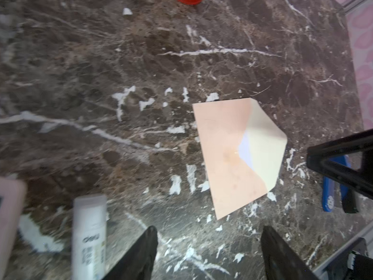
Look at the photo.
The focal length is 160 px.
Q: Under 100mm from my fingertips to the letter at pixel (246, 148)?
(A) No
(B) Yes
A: A
